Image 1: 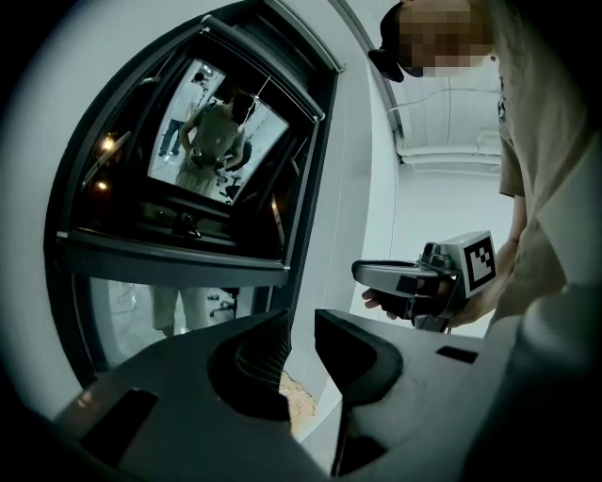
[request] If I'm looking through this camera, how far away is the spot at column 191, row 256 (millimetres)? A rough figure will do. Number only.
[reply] 332
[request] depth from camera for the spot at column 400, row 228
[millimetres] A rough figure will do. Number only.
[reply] 1629
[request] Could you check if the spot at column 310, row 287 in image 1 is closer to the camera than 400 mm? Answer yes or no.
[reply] no
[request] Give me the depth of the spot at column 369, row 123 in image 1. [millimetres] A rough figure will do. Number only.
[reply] 499
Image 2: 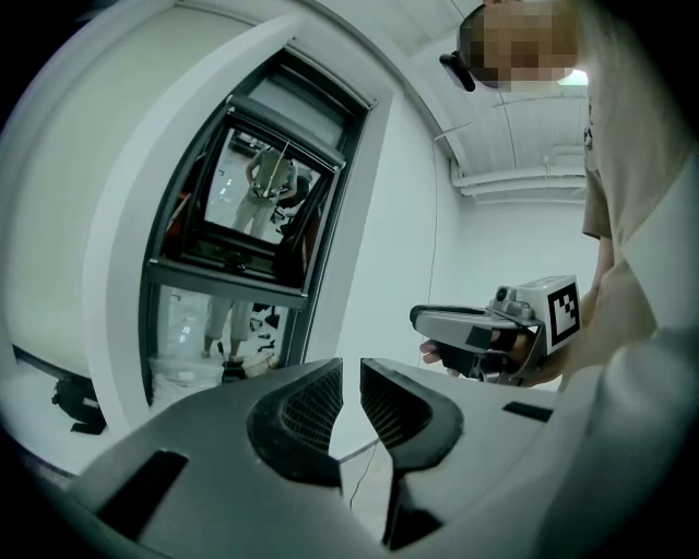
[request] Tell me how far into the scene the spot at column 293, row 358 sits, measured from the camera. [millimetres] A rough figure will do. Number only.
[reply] 874
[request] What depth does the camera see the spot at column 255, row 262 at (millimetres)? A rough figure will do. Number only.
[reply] 1136
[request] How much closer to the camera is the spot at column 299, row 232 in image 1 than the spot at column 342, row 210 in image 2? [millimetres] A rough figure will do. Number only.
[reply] 270
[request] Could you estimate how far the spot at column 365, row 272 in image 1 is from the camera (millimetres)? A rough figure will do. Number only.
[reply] 169
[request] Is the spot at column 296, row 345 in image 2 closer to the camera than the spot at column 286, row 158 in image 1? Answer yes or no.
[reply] no
